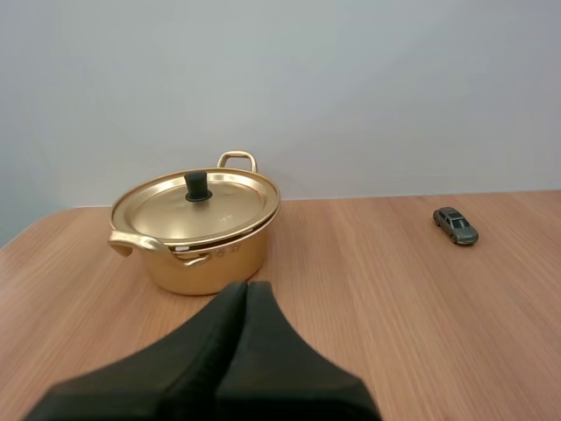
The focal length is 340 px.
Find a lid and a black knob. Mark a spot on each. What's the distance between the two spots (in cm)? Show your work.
Lid: at (211, 205), depth ≈ 33.2 cm
Black knob: at (195, 179), depth ≈ 33.2 cm
Offset in the image plane ≈ 3.0 cm
Depth offset = 33.2 - 33.2 = 0.0 cm
Straight-line distance = √(offset in the image plane² + depth offset²) = √(3.0² + 0.0²) = 3.0 cm
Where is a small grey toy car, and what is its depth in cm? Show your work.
Location: (452, 223)
Edges: (439, 209), (472, 243)
Span in pixels = √((472 - 439)² + (243 - 209)²) = 47 px
Real span ≈ 5.6 cm
Depth = focal length × real span / span in pixels = 340 × 5.6 / 47 = 40.5 cm
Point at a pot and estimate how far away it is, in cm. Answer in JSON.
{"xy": [195, 224], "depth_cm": 30.6}
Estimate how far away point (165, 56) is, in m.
0.406
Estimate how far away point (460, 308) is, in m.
0.303
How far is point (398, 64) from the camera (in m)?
0.414
